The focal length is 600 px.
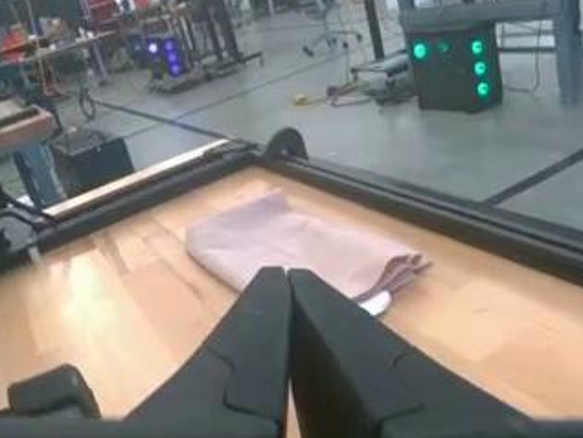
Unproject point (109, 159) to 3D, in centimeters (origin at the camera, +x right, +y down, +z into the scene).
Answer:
(-87.0, -28.5, 275.9)

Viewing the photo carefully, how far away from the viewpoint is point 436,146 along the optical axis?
3328 mm

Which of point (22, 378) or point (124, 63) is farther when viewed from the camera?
point (124, 63)

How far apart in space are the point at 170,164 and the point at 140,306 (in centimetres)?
39.2

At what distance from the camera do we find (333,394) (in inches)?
2.98

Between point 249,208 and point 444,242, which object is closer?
point 444,242

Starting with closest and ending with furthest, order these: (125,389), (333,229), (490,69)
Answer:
1. (125,389)
2. (333,229)
3. (490,69)

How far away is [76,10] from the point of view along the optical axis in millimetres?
4648

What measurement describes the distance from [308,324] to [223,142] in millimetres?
846

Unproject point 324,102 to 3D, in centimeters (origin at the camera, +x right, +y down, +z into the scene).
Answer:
(24.5, -91.4, 466.9)

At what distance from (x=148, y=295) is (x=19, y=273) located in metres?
0.223

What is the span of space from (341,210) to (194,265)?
15.8cm

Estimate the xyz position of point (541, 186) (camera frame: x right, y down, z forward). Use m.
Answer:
(1.048, -0.139, 2.618)

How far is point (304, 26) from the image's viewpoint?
5341 millimetres

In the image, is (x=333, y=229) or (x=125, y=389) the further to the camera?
(x=333, y=229)

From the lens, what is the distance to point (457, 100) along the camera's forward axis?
372.3cm

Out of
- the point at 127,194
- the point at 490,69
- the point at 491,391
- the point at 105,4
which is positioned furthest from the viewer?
the point at 105,4

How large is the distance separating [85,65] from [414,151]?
2.907m

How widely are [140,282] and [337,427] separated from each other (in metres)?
0.523

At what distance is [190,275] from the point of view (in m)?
0.564

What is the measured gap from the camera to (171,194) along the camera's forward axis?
785 millimetres

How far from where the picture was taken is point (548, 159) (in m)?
2.842

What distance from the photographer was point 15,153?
2025mm
